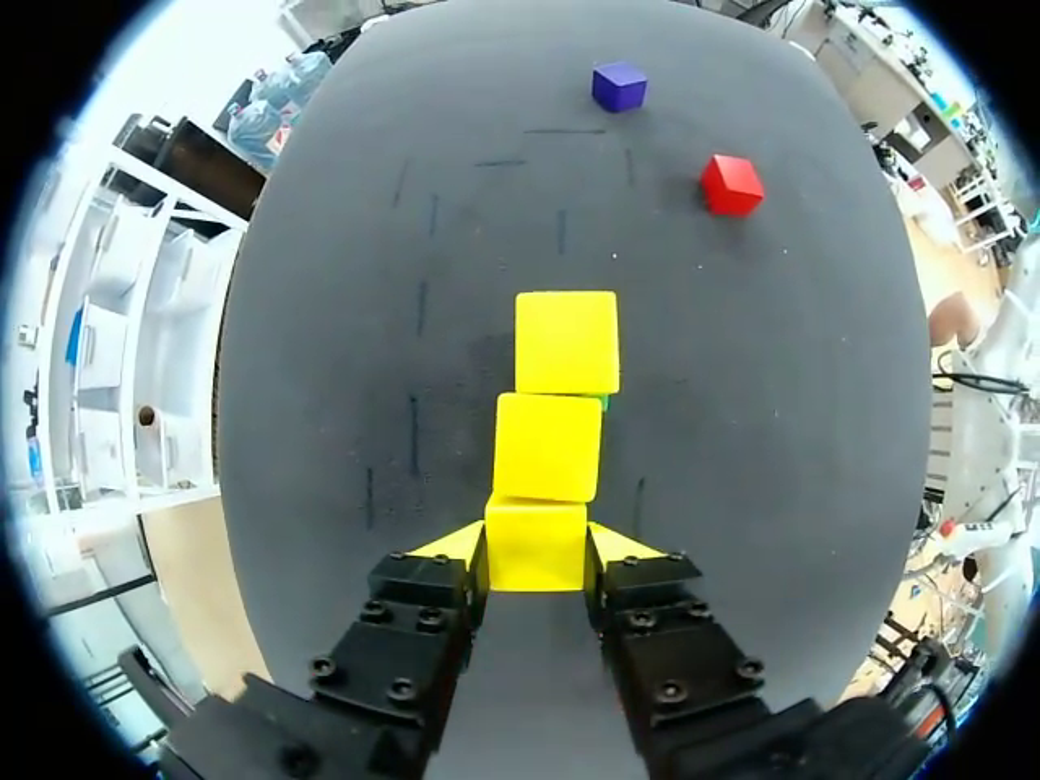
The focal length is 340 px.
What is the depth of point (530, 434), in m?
0.097
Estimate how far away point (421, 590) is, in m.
0.065
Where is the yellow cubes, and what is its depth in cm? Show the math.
Location: (566, 342)
Endpoints: (515, 344), (618, 344)
Span in pixels = 618 - 515 = 103 px
Real span: about 3.0 cm
Depth = focal length * real span / span in pixels = 340 * 3.0 / 103 = 9.9 cm
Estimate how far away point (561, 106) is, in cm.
19.4
